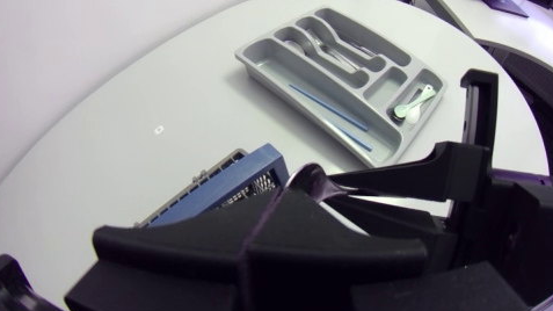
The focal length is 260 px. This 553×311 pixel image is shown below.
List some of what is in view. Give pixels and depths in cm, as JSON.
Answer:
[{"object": "small white tag", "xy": [160, 129], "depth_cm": 47.1}]

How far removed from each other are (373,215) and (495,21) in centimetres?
111.2

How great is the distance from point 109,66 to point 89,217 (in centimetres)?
39.1

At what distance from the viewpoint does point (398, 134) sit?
1.311 ft

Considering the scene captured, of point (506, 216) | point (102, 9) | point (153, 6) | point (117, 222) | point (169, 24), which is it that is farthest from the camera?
point (169, 24)

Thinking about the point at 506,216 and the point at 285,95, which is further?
the point at 285,95

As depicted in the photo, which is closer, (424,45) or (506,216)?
(506,216)

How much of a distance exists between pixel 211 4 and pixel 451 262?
79.1 centimetres

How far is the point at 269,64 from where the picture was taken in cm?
53.8

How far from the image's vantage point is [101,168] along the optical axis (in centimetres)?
43.2

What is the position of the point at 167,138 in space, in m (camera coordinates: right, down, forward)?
(-0.203, -0.027, 0.460)

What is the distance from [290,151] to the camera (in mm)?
432

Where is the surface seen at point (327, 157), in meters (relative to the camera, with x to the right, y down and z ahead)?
(0.083, 0.003, 0.423)

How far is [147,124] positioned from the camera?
47.8 cm

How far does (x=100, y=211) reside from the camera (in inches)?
15.26

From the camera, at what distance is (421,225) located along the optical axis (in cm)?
11.9

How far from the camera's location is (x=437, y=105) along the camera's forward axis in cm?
46.5

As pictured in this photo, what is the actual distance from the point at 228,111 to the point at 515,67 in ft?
6.51
